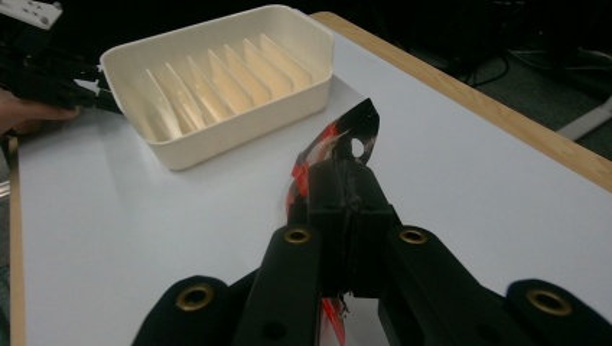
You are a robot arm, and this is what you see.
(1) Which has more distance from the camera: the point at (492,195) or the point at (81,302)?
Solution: The point at (492,195)
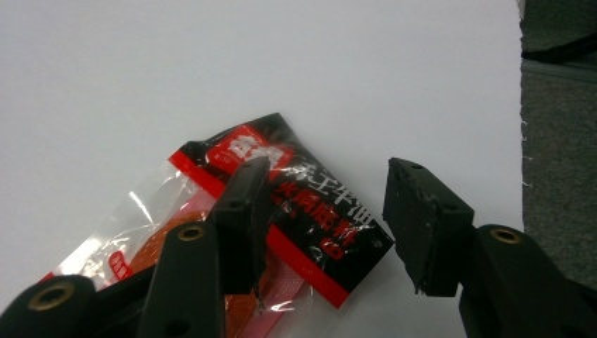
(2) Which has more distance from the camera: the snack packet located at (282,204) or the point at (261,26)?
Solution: The point at (261,26)
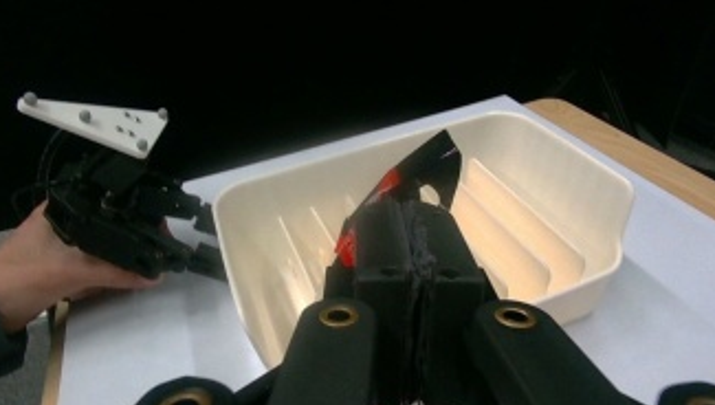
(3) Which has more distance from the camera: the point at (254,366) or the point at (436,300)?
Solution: The point at (254,366)
